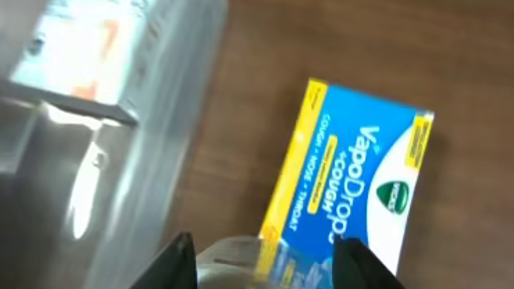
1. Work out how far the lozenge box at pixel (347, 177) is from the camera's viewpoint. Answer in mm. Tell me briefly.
The range from the camera to the lozenge box at pixel (347, 177) is 266mm.
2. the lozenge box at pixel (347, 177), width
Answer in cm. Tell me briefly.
The breadth of the lozenge box at pixel (347, 177) is about 7.7cm.
